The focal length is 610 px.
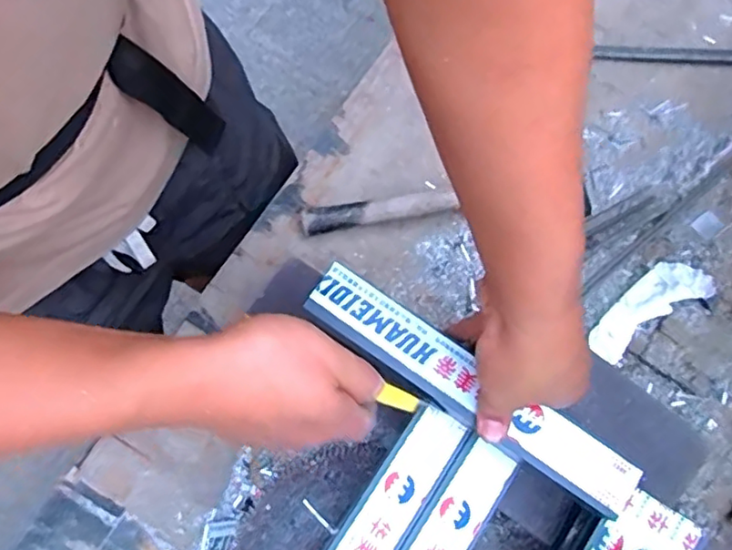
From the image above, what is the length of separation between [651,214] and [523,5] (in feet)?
1.707

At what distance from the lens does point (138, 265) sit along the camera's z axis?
584mm

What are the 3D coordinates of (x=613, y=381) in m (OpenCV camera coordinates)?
(0.232, 0.100, 0.577)

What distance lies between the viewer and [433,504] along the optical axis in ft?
1.528

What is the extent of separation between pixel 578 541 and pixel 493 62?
399mm

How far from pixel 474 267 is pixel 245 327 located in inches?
15.37

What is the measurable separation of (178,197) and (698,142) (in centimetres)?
58.8

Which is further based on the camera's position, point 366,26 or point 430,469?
point 366,26

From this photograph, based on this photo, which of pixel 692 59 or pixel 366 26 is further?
pixel 366 26

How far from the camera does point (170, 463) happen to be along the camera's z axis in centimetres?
62.2

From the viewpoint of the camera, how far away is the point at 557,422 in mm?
444

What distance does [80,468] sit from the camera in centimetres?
60.7

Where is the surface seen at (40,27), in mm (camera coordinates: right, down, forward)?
(-140, -107, 265)

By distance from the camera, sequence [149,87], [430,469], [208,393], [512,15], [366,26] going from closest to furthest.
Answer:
1. [512,15]
2. [208,393]
3. [149,87]
4. [430,469]
5. [366,26]

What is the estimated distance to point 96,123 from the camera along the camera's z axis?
400 mm

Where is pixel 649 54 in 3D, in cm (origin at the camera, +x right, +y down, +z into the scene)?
(33.7, -26.2, 73.1)

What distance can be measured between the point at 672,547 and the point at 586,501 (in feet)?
0.358

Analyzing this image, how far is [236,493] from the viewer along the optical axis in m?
0.615

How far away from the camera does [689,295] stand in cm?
66.1

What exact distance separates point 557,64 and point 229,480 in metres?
0.511

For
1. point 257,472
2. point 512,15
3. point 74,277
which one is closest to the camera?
point 512,15

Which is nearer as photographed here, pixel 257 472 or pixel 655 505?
pixel 655 505

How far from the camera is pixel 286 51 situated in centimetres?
151.8
